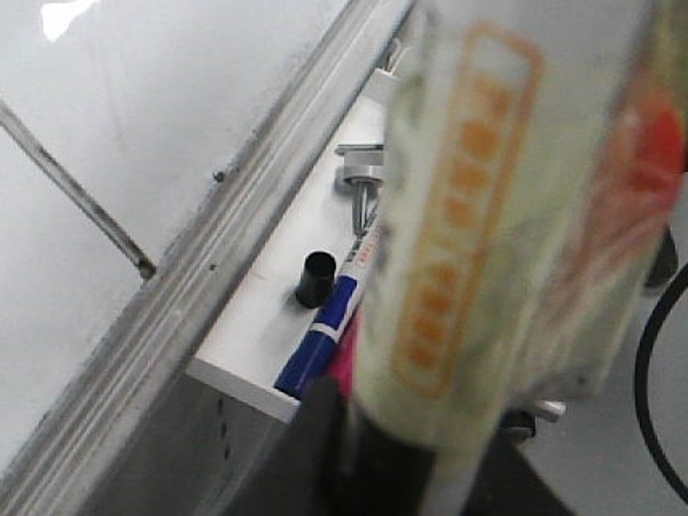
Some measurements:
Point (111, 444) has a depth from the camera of 0.18m.
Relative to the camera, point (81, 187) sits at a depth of 0.19m.
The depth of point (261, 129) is 0.23m.
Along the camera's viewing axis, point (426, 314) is 0.06m out.
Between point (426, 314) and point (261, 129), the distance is 0.17m.
